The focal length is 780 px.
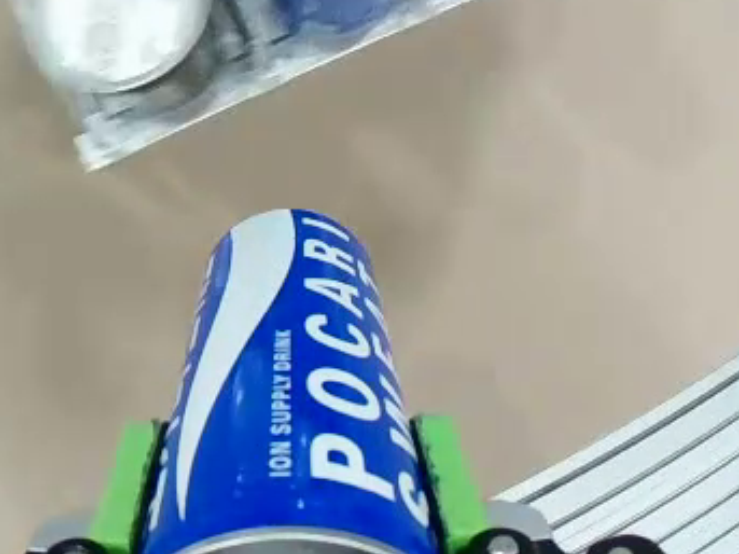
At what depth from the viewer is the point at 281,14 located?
0.31 meters

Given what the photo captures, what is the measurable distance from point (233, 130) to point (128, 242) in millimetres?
69

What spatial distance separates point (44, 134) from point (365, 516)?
276 millimetres

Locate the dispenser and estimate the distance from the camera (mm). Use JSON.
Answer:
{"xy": [117, 132], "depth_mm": 309}

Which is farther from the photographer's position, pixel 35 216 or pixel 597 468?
pixel 597 468

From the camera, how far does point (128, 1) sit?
0.659 feet

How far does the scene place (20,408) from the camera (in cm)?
33.4

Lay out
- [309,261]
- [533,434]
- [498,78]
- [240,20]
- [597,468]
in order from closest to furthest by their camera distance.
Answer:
[309,261]
[240,20]
[498,78]
[533,434]
[597,468]

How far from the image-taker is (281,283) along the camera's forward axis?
16.8cm

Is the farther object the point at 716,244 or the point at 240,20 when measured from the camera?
the point at 716,244

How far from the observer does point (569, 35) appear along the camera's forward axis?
0.35 metres

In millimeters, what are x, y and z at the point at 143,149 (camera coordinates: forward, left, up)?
(327, 99, 55)

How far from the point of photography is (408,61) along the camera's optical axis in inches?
13.34

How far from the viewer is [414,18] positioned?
0.33 meters

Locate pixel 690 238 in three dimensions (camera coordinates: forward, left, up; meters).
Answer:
(0.368, -0.161, 0.017)

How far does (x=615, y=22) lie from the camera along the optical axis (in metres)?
0.35

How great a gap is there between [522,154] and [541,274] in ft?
0.19

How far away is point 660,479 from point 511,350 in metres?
0.25

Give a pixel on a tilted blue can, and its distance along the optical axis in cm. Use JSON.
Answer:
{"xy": [289, 404], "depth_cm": 12.7}
